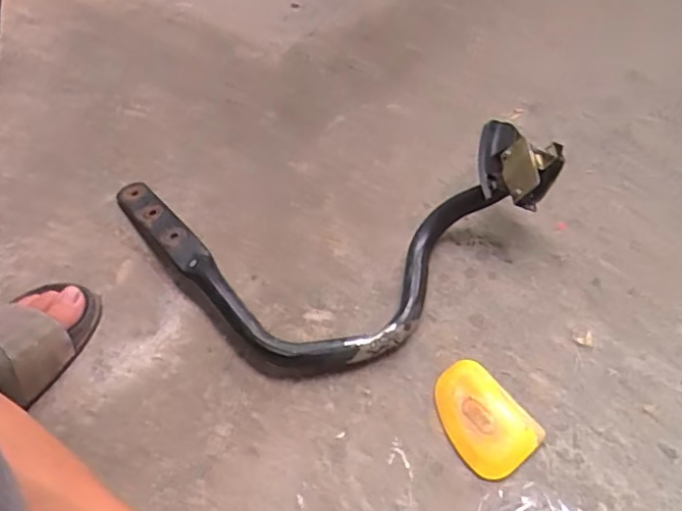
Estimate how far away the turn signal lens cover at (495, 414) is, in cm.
51.3
